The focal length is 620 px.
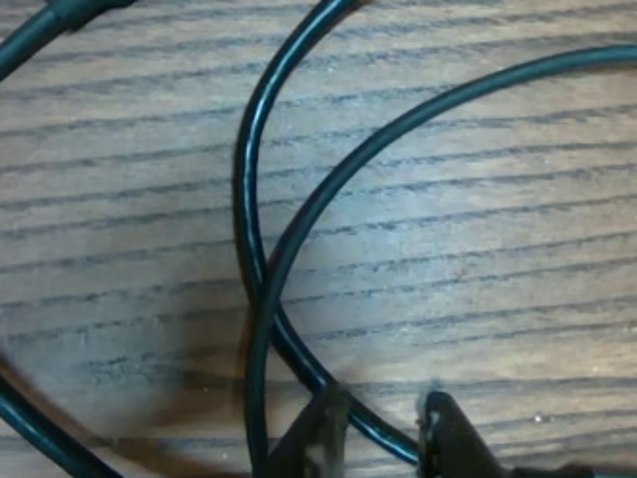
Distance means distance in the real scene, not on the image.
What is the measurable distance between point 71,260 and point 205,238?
0.027 meters

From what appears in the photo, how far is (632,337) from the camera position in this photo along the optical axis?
0.470 feet

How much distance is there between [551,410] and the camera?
0.140 meters

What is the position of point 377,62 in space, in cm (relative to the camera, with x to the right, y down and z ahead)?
(1.4, -4.1, 14.2)

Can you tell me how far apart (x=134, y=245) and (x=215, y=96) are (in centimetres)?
3.6

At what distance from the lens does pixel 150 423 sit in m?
0.132

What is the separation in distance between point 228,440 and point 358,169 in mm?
63

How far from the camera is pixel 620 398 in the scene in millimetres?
142

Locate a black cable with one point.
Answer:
(257,257)

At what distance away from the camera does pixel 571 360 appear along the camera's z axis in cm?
14.1

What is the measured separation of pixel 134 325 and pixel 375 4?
0.089 meters

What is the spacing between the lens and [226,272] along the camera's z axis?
13.5 cm

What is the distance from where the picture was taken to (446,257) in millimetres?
140

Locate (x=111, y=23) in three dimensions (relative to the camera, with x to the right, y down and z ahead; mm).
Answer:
(-44, -46, 137)

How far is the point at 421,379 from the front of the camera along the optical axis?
138mm
